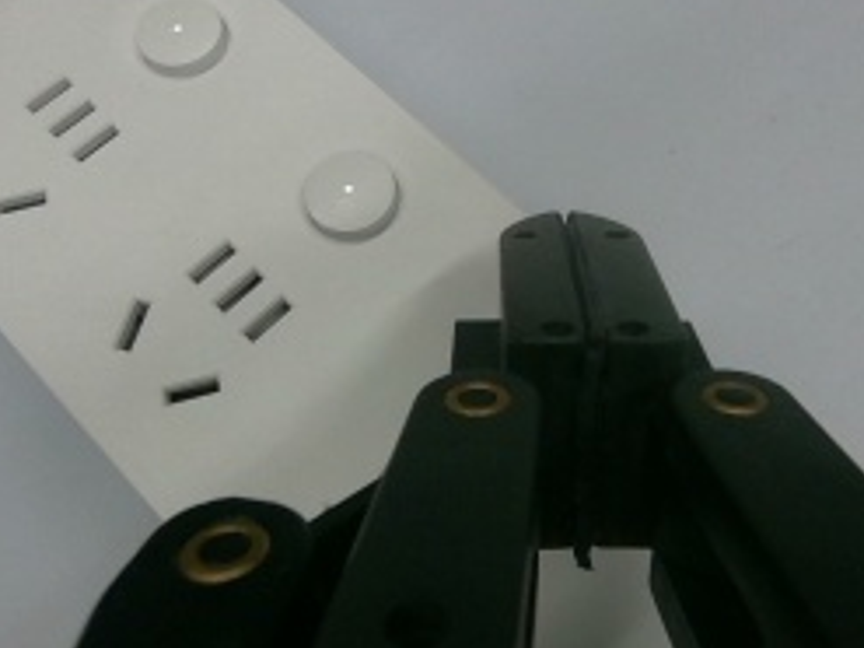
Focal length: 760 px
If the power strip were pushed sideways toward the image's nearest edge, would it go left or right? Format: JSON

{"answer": "left"}

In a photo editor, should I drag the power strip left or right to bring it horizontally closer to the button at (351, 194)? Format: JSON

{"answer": "right"}

